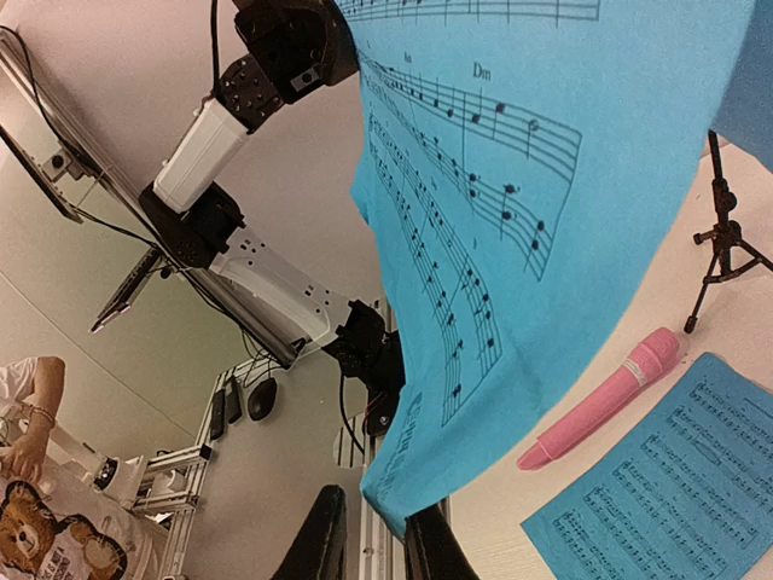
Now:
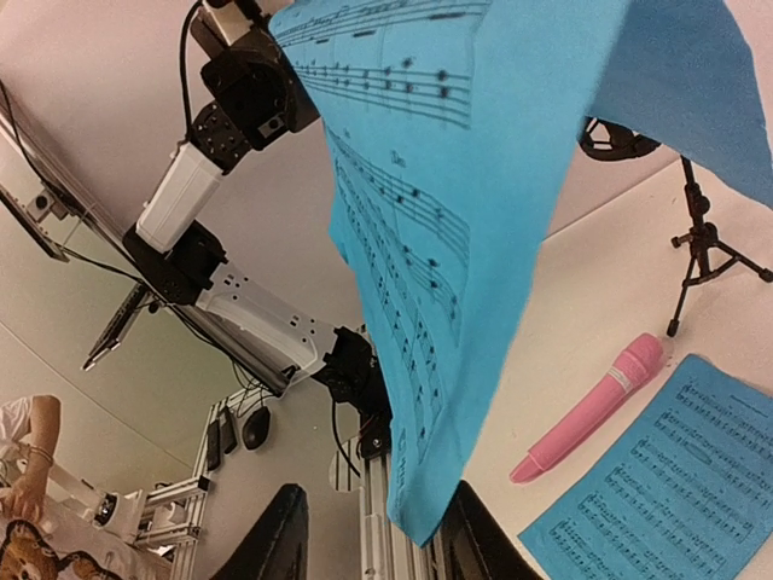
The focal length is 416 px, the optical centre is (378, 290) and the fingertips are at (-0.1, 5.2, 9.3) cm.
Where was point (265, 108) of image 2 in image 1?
[300, 59]
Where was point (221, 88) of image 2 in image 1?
[255, 36]
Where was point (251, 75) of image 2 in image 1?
[288, 24]
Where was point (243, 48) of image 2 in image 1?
out of view
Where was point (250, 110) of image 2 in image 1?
[284, 61]
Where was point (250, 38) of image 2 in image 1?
out of view
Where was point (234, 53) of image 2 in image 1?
[272, 1]
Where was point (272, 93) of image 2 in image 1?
[309, 43]
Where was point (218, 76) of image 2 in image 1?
[252, 24]
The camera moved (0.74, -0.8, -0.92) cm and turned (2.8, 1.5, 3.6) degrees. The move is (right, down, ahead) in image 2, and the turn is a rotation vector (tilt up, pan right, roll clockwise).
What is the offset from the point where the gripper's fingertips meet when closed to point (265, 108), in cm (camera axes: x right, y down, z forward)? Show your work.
In image 1: (300, 59)
Lens distortion: too large to triangulate
Depth ≈ 23.8 cm
Right of the camera ≈ -7.1 cm
Down from the camera ≈ -11.5 cm
From the fingertips = (right, down, depth) - fingertips = (-7.1, -11.5, 23.8) - (-0.1, 5.2, 9.3) = (-7.0, -16.7, 14.5) cm
Would closing now pinch that exact spot? no
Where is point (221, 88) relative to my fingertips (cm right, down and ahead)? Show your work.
In image 1: (255, 36)
Lens distortion: too large to triangulate
Depth ≈ 21.6 cm
Right of the camera ≈ -9.3 cm
Down from the camera ≈ -12.0 cm
From the fingertips = (right, down, depth) - fingertips = (-9.3, -12.0, 21.6) - (-0.1, 5.2, 9.3) = (-9.2, -17.2, 12.3) cm
Would closing now pinch that exact spot? no
